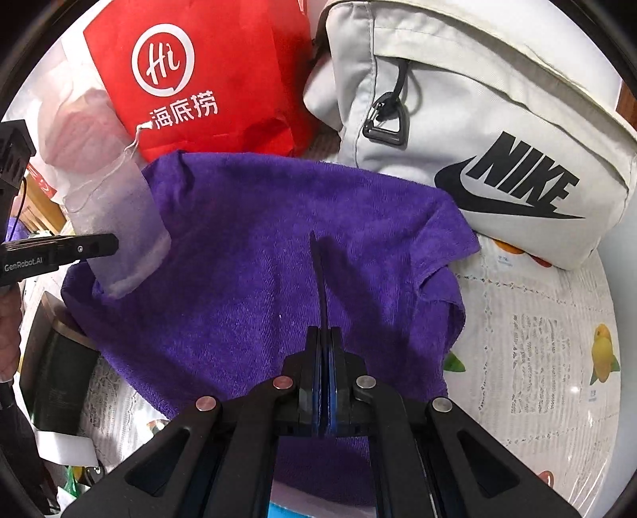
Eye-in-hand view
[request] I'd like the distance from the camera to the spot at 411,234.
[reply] 16.9 cm
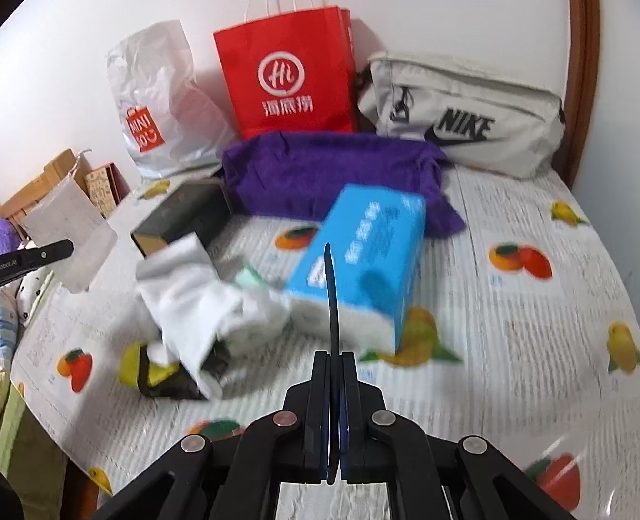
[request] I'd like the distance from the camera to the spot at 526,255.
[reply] 28.1 cm
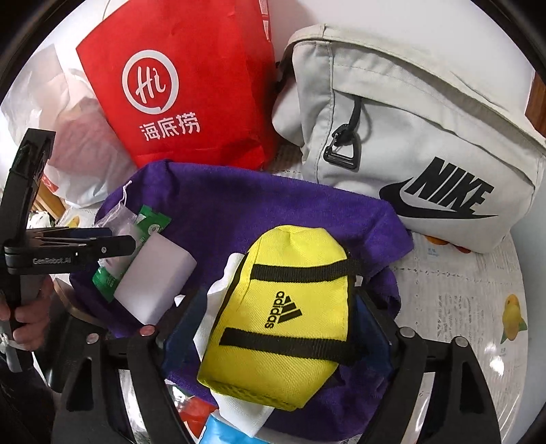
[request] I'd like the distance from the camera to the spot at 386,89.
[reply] 11.6 cm
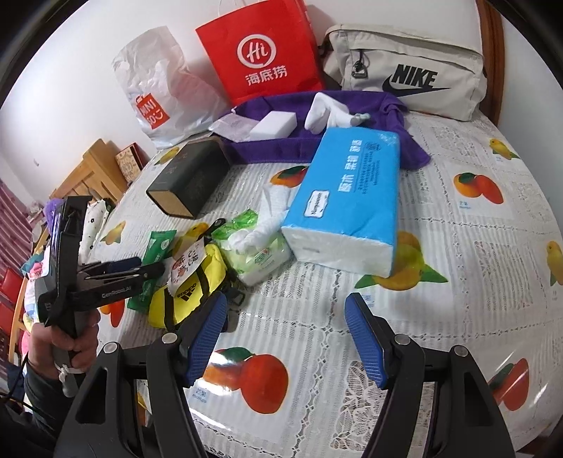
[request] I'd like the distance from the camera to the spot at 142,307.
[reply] 21.3 cm
